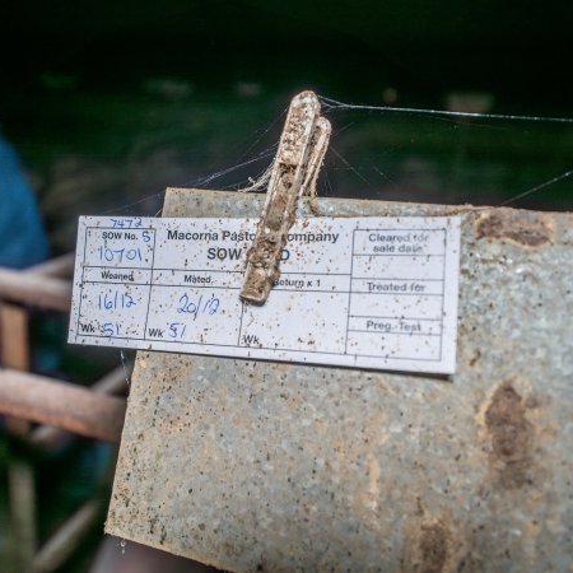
sensor-to-white paper card at (x=302, y=312) distance: 204 mm
range the white paper card at (x=302, y=312) to the dirty clothespin at (x=287, y=191): 42 mm
the dirty clothespin at (x=287, y=191) camera distance: 207 mm
